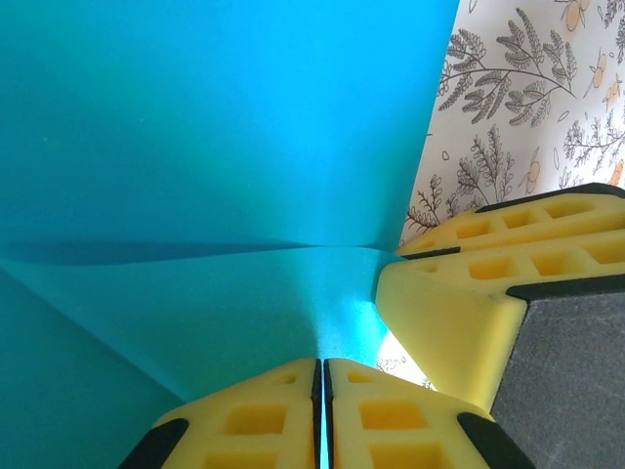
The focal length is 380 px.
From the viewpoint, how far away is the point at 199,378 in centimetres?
7.7

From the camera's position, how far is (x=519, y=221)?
108mm

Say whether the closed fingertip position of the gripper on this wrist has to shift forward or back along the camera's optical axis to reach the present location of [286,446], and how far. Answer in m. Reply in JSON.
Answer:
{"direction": "back", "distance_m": 0.038}

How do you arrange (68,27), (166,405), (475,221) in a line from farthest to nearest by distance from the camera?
(475,221) > (166,405) > (68,27)

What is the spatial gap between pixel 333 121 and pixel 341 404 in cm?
5.8

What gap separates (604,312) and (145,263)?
0.271ft

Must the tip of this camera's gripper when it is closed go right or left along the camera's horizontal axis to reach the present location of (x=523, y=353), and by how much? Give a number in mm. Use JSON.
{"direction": "right", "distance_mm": 40}

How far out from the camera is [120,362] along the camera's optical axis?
66 mm

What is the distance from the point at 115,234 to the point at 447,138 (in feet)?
0.308

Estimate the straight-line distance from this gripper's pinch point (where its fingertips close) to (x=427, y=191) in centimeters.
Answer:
6.0

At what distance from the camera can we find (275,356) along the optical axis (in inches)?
3.48

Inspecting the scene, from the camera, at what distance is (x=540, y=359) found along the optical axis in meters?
0.075

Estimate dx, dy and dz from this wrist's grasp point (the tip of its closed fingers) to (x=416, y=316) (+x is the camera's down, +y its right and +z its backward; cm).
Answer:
(-1.4, 2.3, 0.0)

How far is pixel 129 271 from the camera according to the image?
0.207ft

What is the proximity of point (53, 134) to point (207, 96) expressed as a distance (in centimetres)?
2.4

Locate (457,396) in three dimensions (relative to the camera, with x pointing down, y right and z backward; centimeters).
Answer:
(3.7, 3.2, -8.6)

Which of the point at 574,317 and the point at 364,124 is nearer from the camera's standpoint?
the point at 574,317

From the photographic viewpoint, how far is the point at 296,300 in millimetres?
88

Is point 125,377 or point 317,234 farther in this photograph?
point 317,234

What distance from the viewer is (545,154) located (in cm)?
16.2

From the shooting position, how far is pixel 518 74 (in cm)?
13.1

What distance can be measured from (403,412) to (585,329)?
38 millimetres

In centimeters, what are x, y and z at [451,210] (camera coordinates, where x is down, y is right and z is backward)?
(-0.8, 4.5, -12.5)

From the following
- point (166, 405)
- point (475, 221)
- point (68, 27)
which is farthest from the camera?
point (475, 221)

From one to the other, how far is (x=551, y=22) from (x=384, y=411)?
0.147 metres

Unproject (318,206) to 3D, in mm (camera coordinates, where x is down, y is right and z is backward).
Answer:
(-7, 1, -88)

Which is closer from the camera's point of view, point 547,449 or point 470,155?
point 547,449
